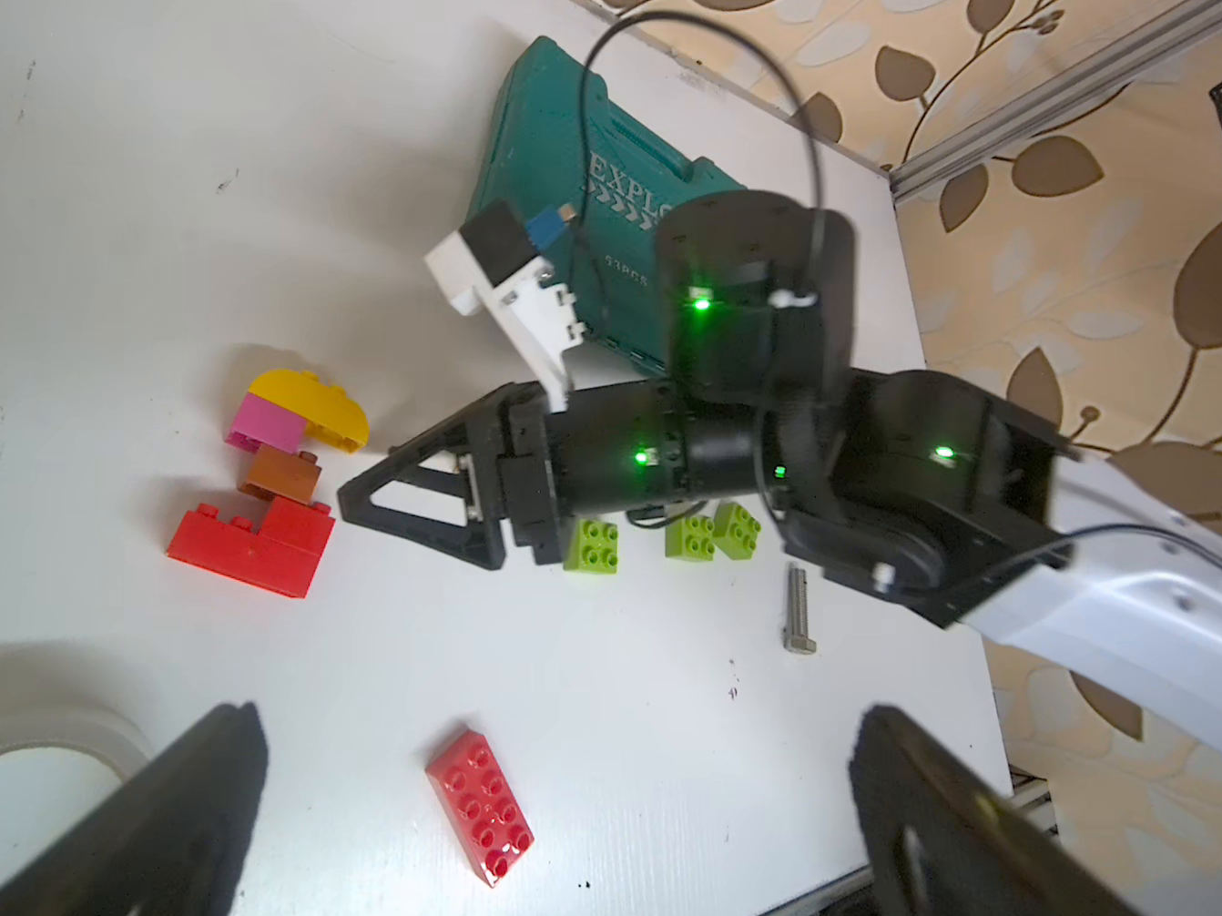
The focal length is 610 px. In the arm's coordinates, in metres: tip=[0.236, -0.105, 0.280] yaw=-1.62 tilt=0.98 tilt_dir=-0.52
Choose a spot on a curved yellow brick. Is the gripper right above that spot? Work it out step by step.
Curved yellow brick: at (297, 391)
Where the gripper would land: (255, 674)
Gap right in the picture ~ -0.006 m, after correcting for the viewing angle (in raw pixels, the point is right of the landing spot)
Gap up in the picture ~ 0.128 m
Picture right, in the arm's axes = (cos(yaw), sin(yaw)) = (cos(-1.62), sin(-1.62)) = (-0.049, -0.999)
Picture up, in the arm's axes = (-sin(yaw), cos(yaw)) = (0.999, -0.049)
Move = gap right * picture right + gap up * picture up = -0.006 * (-0.049, -0.999) + 0.128 * (0.999, -0.049) = (0.128, 0.000) m
Goal = tip + move = (0.236, -0.105) + (0.128, 0.000) = (0.364, -0.105) m
Distance to move = sqrt(0.128**2 + 0.000**2) = 0.128 m
Lined up (within 0.02 m)? 0.128 >= 0.02, so no
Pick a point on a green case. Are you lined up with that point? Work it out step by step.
Green case: at (643, 175)
Where the gripper would land: (255, 674)
Gap right in the picture ~ 0.214 m
Gap up in the picture ~ 0.331 m
Picture right, in the arm's axes = (cos(yaw), sin(yaw)) = (cos(-1.62), sin(-1.62)) = (-0.049, -0.999)
Picture up, in the arm's axes = (-sin(yaw), cos(yaw)) = (0.999, -0.049)
Move = gap right * picture right + gap up * picture up = 0.214 * (-0.049, -0.999) + 0.331 * (0.999, -0.049) = (0.320, -0.230) m
Goal = tip + move = (0.236, -0.105) + (0.320, -0.230) = (0.556, -0.335) m
Distance to move = sqrt(0.320**2 + (-0.230)**2) = 0.394 m
Lined up (within 0.02 m)? 0.394 >= 0.02, so no
